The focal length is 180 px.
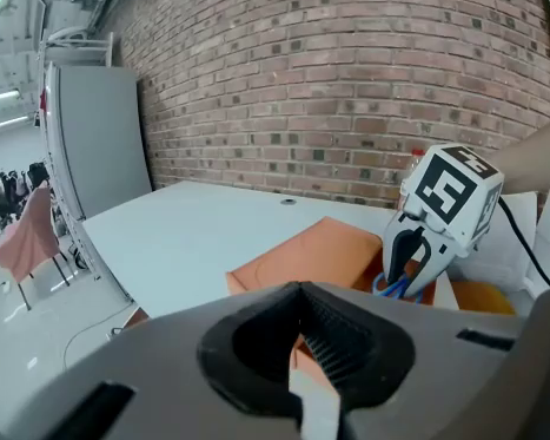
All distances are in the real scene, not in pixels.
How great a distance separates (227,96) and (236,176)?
0.379 metres

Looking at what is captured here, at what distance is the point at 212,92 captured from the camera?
0.697 meters

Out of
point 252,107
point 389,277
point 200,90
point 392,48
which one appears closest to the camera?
point 389,277

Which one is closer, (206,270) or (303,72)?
(206,270)

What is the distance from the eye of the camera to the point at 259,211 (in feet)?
2.076

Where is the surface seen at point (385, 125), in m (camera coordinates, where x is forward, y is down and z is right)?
(0.473, -0.310, 0.368)

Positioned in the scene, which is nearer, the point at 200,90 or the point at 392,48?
the point at 392,48

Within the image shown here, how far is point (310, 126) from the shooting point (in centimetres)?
59.2

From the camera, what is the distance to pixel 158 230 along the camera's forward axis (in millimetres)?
541

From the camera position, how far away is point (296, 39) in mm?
447

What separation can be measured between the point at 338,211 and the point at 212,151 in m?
0.685

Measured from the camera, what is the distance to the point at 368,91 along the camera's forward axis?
44.4 centimetres

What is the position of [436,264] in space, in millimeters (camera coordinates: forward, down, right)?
(162, 60, 188)

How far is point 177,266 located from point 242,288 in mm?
242

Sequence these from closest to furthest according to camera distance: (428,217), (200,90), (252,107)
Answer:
(428,217) → (252,107) → (200,90)

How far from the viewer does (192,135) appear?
2.850 ft

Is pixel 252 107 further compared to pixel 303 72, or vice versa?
pixel 252 107

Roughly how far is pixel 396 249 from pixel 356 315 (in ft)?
0.677

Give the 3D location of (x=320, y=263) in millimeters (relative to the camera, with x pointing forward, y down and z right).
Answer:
(281, 72, 73)

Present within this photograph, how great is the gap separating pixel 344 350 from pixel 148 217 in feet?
2.486

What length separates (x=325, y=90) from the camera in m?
0.503

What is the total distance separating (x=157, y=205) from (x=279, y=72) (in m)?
0.748

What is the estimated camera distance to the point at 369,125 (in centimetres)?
49.8
